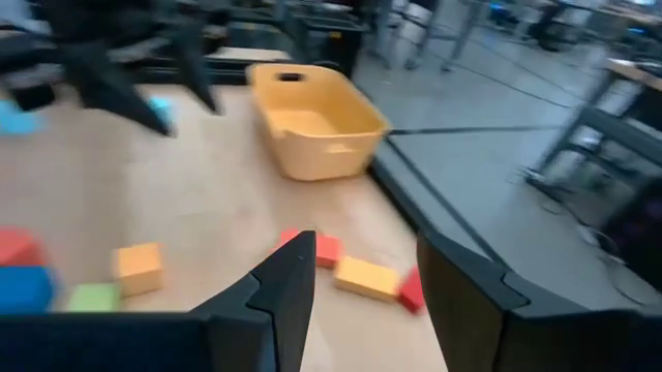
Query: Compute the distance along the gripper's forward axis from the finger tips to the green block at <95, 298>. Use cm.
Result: About 11.2 cm, forward only.
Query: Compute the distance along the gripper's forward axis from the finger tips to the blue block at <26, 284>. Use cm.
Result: About 10.2 cm, forward only.
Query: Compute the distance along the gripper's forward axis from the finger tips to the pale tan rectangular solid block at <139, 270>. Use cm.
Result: About 12.9 cm, forward only.
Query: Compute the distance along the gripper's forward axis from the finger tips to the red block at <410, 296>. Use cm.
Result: About 16.9 cm, forward only.
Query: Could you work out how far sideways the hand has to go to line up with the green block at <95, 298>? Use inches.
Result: From here, 7.5 in to the left.
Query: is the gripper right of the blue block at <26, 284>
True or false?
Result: True.
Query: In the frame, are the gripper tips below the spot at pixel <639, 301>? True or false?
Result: False.
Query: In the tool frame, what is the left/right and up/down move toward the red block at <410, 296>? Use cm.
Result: Shift 6.3 cm to the right and 15.4 cm down.
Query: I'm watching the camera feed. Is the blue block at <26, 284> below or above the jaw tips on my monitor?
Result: The blue block at <26, 284> appears below the jaw tips in the camera image.
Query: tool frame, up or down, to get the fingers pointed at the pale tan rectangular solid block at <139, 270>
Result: It's down.
